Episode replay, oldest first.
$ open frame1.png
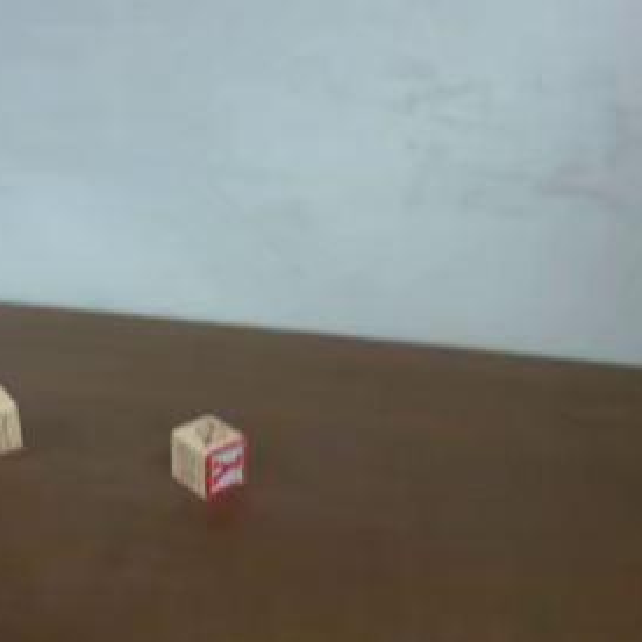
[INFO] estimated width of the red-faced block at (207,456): 4.2 centimetres
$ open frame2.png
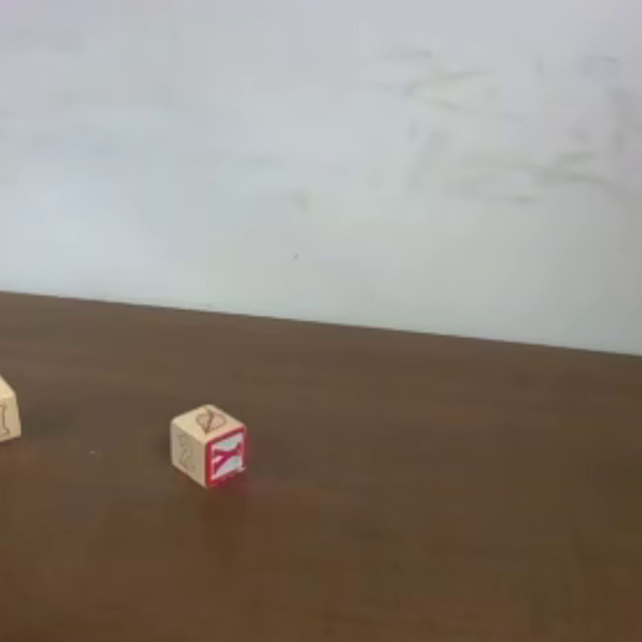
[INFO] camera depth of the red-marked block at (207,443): 40.4 centimetres
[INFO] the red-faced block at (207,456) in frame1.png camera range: 40.8 centimetres
